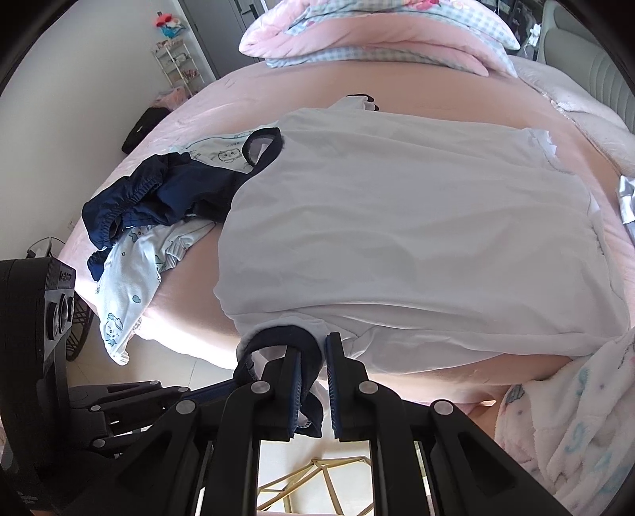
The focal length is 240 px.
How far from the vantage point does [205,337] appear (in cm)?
21.0

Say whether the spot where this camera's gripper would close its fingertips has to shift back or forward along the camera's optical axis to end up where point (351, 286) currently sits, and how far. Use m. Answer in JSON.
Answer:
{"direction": "forward", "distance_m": 0.029}

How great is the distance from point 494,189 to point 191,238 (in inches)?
13.10

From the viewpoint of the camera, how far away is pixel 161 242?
0.776 feet

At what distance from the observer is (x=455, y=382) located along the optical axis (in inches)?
5.80

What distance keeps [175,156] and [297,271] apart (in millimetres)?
283

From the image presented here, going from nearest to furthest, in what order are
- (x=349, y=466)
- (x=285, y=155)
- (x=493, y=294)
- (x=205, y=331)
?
(x=493, y=294)
(x=205, y=331)
(x=285, y=155)
(x=349, y=466)

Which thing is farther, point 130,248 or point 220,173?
point 220,173

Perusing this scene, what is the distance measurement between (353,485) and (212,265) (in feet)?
1.94

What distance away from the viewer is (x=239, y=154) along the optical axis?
0.34 metres

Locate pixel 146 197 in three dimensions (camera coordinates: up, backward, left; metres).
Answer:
(0.096, -0.237, 0.212)

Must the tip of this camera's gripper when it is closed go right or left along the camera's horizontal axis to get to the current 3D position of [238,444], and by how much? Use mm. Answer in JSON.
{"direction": "left", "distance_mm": 22}

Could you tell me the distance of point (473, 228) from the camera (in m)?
0.17

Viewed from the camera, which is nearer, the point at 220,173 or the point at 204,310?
the point at 204,310

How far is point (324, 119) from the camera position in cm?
28.8

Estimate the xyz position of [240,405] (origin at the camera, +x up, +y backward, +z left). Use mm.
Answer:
(-42, -68, 25)

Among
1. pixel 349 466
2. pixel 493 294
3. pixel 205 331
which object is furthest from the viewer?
pixel 349 466

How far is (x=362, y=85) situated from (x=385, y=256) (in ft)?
1.62

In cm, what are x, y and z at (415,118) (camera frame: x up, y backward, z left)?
(22.6, -28.0, -14.1)

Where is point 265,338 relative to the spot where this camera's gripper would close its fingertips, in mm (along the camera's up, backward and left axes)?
(0, -10, 32)

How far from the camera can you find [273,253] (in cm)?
18.0

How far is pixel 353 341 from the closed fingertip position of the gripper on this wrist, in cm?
3.1

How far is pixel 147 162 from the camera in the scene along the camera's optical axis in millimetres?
247

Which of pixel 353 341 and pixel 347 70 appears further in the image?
pixel 347 70

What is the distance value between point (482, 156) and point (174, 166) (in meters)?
0.40

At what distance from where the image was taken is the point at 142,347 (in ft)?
2.52

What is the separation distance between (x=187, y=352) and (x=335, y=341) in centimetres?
22.3
